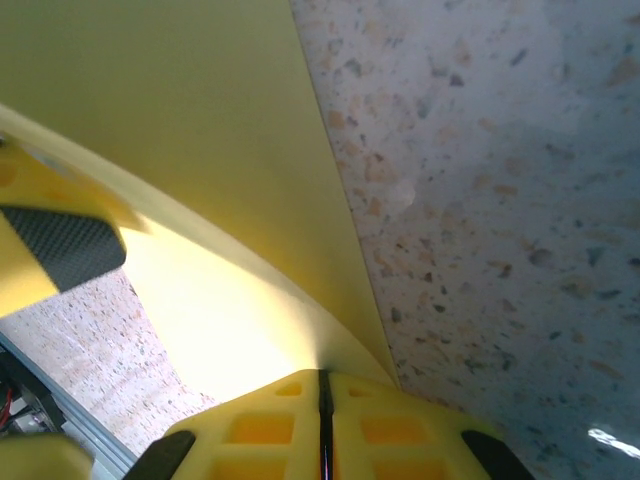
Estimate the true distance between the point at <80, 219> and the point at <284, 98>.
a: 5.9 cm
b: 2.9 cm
a
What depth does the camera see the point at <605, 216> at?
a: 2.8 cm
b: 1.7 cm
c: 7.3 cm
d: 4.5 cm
d
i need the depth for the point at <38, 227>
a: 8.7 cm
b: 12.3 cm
a
